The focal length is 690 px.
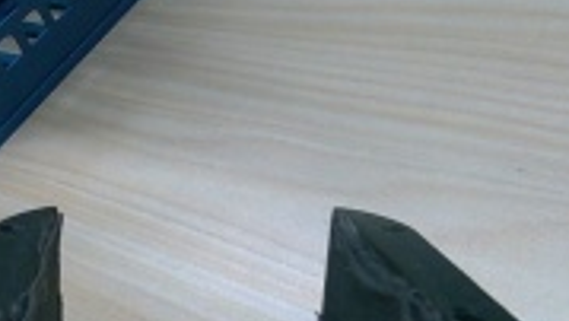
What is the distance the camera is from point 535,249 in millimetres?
207

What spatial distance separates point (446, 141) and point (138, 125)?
116 millimetres

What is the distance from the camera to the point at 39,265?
0.268 feet

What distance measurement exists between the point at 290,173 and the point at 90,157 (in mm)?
83

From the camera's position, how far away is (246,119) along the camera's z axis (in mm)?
267

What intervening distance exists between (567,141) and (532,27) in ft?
0.191

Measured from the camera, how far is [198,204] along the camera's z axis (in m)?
0.241

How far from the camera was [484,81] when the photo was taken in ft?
0.844

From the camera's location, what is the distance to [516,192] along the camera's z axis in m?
0.222

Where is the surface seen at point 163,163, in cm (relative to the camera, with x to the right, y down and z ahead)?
(-4.6, 0.1, 25.9)

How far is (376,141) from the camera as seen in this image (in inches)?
9.71

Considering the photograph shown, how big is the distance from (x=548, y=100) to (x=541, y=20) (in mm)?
42

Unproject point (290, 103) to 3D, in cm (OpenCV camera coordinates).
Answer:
(0.1, -2.1, 26.9)

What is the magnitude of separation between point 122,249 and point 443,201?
0.340ft

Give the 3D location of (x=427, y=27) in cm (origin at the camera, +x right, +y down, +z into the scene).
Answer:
(5.2, -5.0, 28.5)

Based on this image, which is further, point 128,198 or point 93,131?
point 93,131

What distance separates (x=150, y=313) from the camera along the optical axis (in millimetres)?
211

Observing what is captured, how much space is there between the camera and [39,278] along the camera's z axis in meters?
0.080
